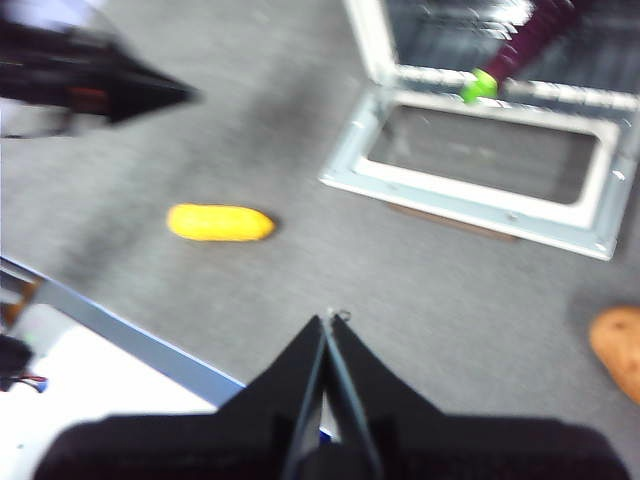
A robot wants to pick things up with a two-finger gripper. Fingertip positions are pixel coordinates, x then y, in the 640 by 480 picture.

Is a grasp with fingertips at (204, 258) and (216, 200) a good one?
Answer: Yes

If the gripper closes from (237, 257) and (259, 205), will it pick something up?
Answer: Yes

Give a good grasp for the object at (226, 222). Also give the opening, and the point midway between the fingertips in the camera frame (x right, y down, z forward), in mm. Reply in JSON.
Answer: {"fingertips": [[225, 199], [228, 260]], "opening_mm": 88, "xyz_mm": [-125, -12, 554]}

